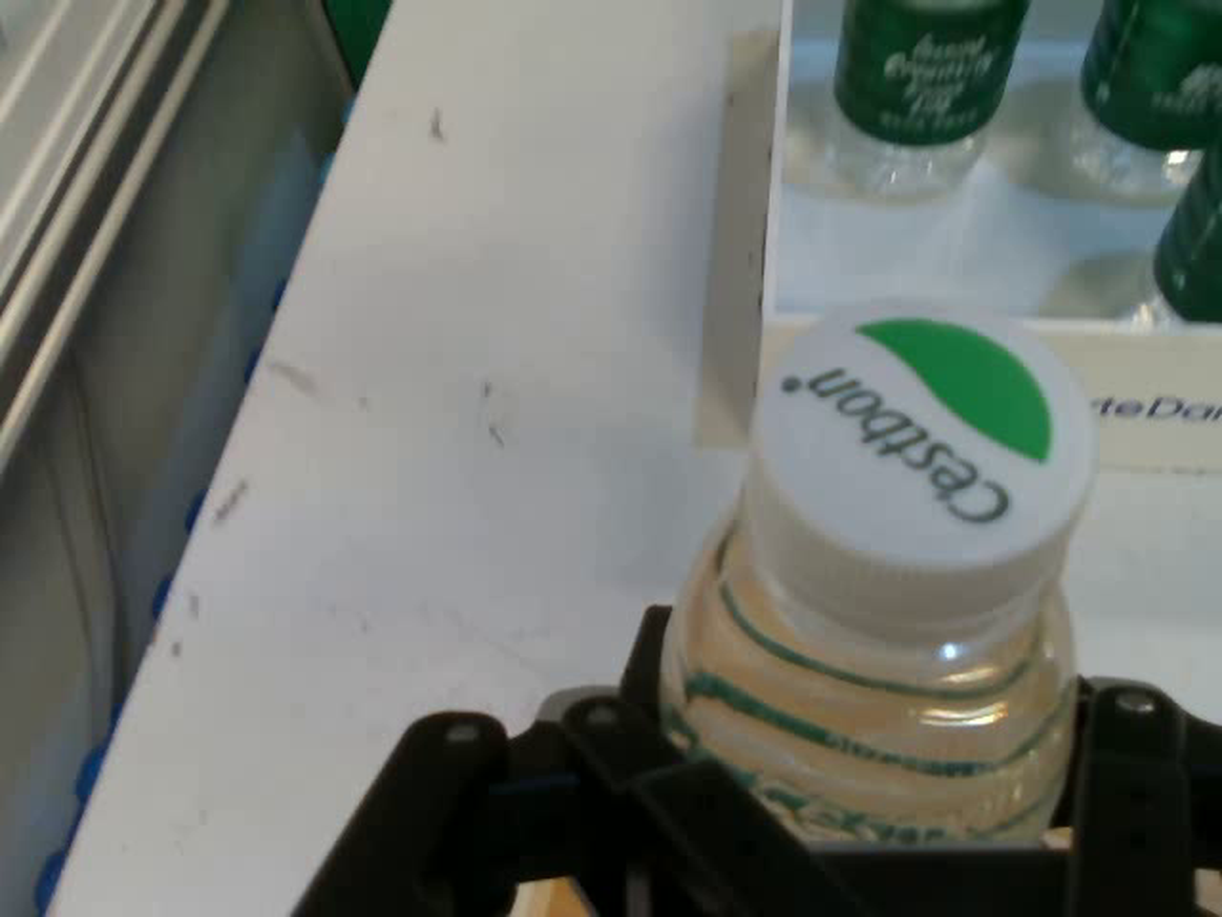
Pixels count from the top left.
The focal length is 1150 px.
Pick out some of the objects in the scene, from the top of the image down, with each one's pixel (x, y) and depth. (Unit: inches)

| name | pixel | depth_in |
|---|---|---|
| green labeled water bottle | [919, 83] | 15.3 |
| green labeled water bottle | [1142, 115] | 15.5 |
| white box | [1028, 239] | 17.0 |

